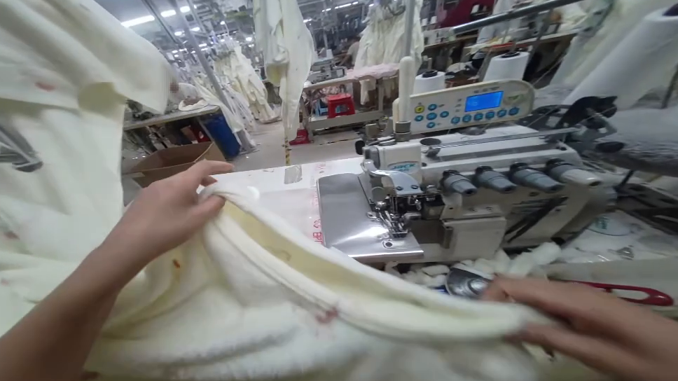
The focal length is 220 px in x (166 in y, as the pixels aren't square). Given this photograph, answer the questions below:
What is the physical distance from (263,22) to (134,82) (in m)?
0.813

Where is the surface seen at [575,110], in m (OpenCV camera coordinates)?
(0.274, -0.129, 0.313)

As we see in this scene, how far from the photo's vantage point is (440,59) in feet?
10.664

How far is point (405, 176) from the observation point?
23.9 centimetres

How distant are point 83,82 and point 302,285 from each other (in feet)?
1.675

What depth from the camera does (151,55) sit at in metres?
0.305

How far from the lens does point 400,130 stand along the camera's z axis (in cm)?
26.9

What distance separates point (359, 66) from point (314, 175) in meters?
2.586

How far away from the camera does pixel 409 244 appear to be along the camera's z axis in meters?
0.304

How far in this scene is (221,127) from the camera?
214.2 centimetres

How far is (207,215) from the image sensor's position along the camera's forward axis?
7.26 inches

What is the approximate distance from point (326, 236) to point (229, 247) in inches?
5.79

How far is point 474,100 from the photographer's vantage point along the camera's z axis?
0.299 m

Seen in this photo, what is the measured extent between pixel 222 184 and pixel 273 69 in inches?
32.81

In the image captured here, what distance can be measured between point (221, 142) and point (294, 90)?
1.915 meters

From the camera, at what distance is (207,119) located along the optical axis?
2.038 m

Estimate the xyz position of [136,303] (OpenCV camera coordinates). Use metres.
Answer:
(-0.193, 0.144, 0.188)

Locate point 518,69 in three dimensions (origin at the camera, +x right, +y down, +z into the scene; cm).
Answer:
(33.2, -30.7, 46.6)
